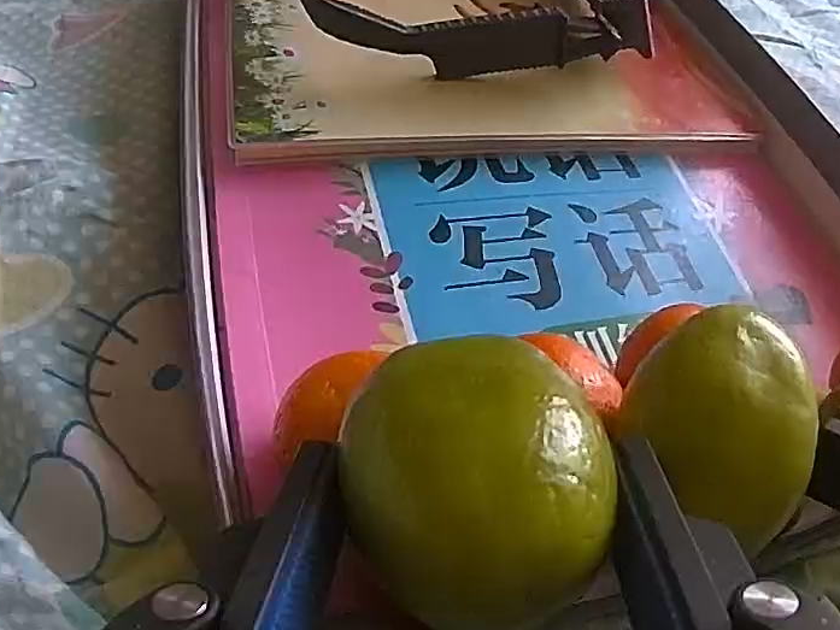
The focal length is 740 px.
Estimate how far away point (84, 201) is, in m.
0.18
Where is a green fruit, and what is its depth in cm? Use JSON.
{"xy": [482, 488], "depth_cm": 9.8}
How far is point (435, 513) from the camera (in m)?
0.10
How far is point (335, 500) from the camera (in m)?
0.11
